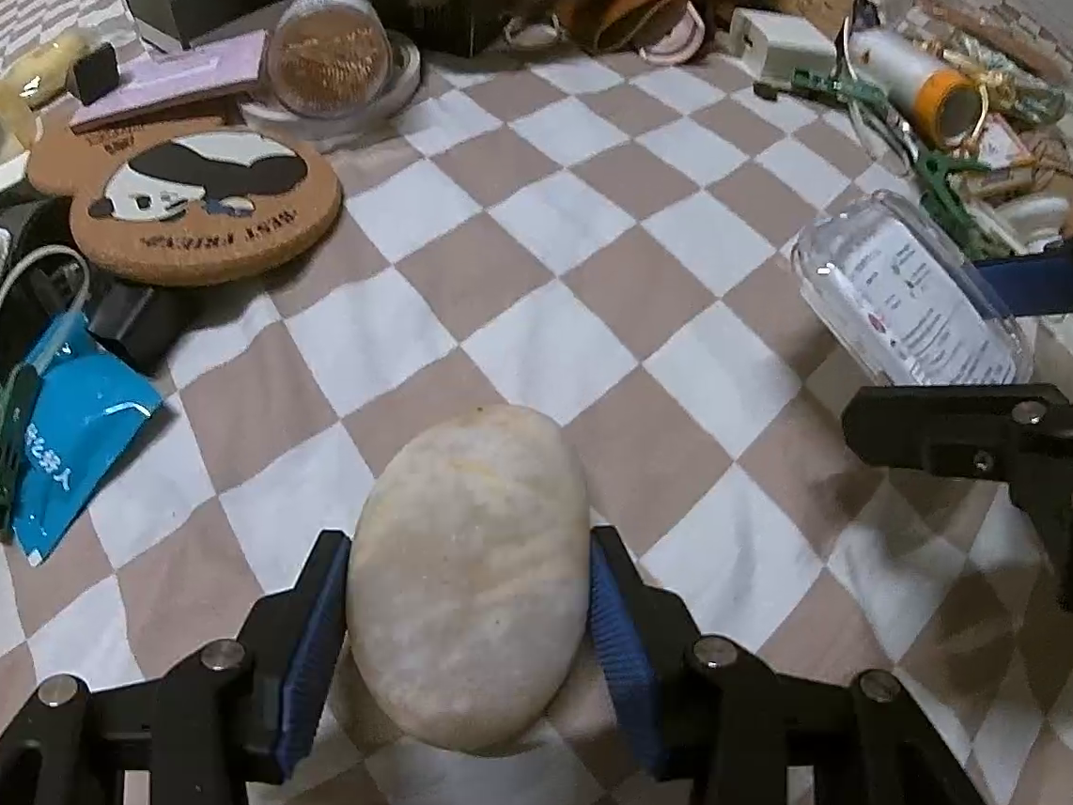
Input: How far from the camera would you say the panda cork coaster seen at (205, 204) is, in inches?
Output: approximately 6.6 inches
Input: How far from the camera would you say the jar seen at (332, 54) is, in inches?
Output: approximately 7.3 inches
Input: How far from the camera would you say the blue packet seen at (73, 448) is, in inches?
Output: approximately 5.4 inches
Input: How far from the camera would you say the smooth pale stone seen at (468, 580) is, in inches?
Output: approximately 3.7 inches
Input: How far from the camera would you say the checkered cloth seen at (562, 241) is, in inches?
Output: approximately 7.1 inches
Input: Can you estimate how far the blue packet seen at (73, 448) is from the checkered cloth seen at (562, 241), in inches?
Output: approximately 6.4 inches
